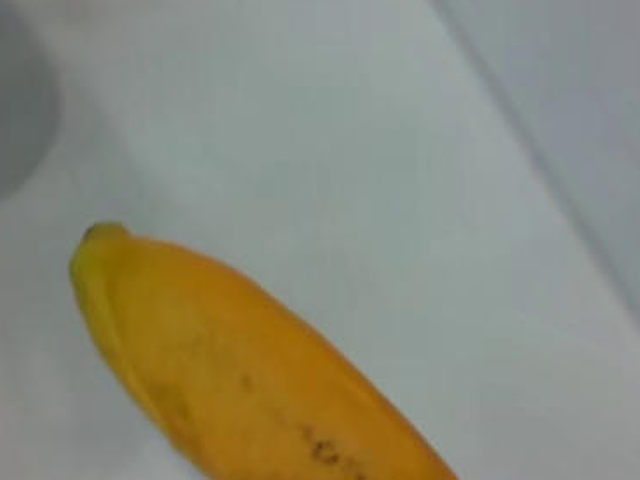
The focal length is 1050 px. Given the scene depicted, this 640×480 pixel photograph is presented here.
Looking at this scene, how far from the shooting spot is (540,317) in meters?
0.420

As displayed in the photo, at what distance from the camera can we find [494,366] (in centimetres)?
40.1

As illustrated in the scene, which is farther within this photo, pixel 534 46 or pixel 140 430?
pixel 534 46

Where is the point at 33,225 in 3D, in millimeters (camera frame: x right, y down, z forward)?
(-99, -5, 363)

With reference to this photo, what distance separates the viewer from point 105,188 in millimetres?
379

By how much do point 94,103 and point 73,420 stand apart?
0.408ft

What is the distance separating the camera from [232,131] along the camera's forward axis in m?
0.411

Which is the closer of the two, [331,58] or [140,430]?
[140,430]

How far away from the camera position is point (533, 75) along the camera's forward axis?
43.8cm

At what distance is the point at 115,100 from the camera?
399 mm

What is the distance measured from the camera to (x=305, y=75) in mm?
437

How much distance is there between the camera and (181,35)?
1.393 feet

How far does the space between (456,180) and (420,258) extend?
4.4 cm

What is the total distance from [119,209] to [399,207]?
112 mm

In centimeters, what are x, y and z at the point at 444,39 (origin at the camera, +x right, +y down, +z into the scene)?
(5.4, -8.8, 46.7)

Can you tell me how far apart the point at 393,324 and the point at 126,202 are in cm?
10.9

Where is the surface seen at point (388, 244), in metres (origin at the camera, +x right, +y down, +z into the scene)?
(0.027, 0.002, 0.410)

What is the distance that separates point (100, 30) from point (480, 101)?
0.163m

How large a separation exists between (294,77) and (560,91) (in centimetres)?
10.7

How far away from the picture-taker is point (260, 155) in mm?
409
